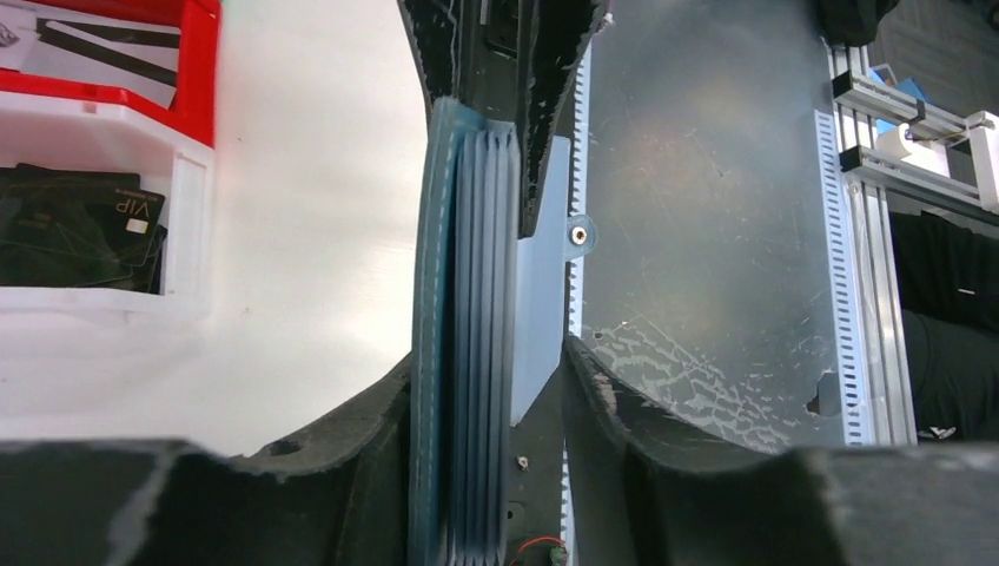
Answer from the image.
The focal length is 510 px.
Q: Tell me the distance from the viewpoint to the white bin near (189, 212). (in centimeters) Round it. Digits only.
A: 33
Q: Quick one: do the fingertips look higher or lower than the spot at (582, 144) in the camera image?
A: Lower.
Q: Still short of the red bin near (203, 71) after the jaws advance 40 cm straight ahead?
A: No.
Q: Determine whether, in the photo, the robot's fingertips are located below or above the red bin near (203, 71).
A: Below.
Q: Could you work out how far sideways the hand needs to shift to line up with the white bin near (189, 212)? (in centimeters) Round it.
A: left 21
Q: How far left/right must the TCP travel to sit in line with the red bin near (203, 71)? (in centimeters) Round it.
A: left 21
